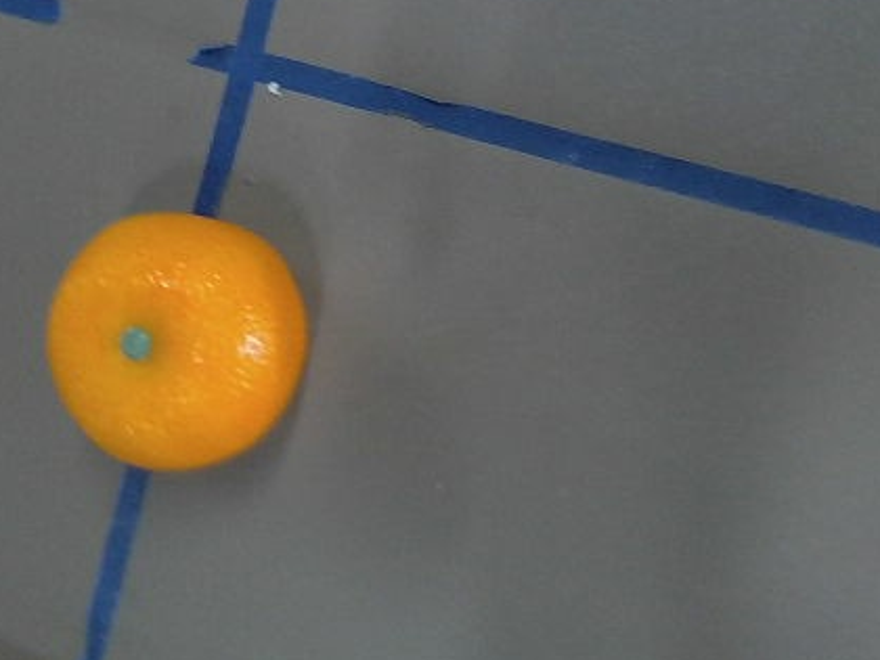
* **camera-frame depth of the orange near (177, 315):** 10.6 in
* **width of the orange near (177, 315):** 2.9 in
